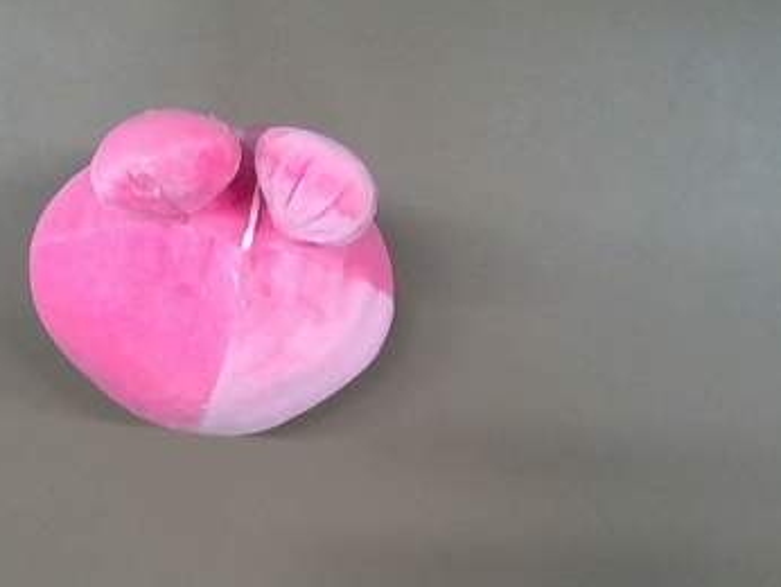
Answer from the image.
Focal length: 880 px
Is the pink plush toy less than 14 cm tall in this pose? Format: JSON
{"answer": false}
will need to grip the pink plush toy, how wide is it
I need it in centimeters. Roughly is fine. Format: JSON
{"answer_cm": 18}
